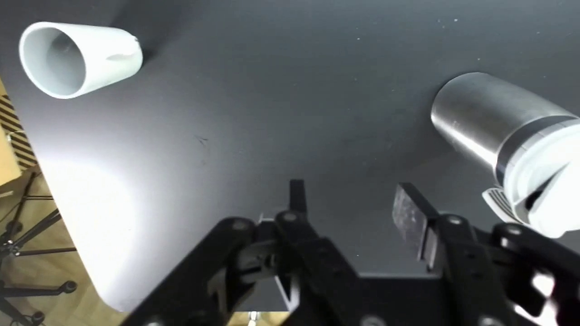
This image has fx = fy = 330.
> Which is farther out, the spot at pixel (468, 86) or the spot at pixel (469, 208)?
The spot at pixel (469, 208)
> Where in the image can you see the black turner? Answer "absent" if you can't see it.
absent
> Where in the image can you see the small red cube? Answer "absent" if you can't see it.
absent
